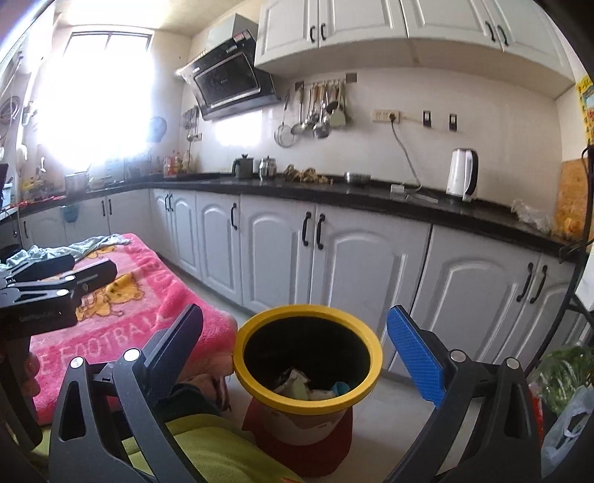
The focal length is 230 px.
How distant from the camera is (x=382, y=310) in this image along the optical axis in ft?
2.39

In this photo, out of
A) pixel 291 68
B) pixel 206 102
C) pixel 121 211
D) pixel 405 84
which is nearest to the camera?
pixel 405 84

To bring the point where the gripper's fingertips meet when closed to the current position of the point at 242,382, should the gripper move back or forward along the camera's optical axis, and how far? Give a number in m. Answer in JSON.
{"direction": "forward", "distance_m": 0.170}

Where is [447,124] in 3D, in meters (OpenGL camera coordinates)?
(0.780, 0.613, -0.854)

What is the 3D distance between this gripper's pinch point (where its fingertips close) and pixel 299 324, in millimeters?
399

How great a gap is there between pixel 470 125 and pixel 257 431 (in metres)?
1.49

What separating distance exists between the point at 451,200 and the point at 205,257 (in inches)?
52.94

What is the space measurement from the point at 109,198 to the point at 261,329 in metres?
1.78

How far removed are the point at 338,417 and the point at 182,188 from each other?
1.43 metres

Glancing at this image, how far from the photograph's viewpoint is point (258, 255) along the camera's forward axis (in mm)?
1022

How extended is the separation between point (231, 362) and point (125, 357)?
0.31 meters

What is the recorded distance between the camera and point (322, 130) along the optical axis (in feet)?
4.19

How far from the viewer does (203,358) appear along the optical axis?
11.79 inches

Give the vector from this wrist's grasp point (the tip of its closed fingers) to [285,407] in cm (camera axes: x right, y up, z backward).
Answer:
(-1.5, -19.1, -13.0)

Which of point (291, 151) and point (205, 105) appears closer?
point (291, 151)

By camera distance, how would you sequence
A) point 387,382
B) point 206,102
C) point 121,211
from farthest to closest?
point 206,102, point 121,211, point 387,382

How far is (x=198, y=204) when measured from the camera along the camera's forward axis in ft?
4.02

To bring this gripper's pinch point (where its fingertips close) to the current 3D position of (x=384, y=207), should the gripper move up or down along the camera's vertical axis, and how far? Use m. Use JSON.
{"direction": "up", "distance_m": 0.146}

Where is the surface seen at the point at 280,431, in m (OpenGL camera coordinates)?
(-0.030, -0.387, -0.354)

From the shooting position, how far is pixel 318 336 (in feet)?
1.64

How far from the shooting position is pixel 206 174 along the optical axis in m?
1.67

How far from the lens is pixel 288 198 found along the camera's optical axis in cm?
83.8

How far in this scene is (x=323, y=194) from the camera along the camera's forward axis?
0.74 metres

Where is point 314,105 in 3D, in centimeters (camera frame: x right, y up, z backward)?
(12.2, 87.5, -124.6)

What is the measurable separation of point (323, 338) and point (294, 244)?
44.9 cm

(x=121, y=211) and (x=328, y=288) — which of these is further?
(x=121, y=211)

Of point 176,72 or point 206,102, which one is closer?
point 206,102
